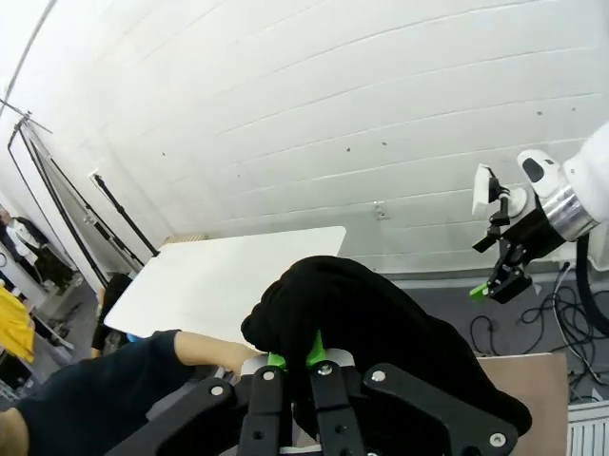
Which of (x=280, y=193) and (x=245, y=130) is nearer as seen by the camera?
(x=245, y=130)

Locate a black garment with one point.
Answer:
(370, 323)

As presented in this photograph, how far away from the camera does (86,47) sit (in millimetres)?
1584

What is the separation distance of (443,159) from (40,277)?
6172mm

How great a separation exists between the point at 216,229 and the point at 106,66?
134.1 cm

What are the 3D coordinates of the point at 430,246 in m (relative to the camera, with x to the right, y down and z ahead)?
(0.691, 0.082, 1.791)

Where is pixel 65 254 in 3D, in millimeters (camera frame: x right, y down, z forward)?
(-3711, 354, 4450)

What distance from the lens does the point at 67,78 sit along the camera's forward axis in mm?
1816

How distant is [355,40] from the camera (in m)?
1.179

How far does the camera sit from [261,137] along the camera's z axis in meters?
1.683

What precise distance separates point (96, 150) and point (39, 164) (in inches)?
36.61

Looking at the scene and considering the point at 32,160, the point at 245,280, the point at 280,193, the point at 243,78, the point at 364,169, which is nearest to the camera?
the point at 245,280

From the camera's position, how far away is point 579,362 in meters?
1.152

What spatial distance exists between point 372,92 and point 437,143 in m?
0.354

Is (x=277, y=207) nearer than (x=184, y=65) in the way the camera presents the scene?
No

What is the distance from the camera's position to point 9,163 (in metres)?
3.184

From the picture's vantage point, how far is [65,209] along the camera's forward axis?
2813 mm

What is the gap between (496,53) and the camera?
1008 millimetres
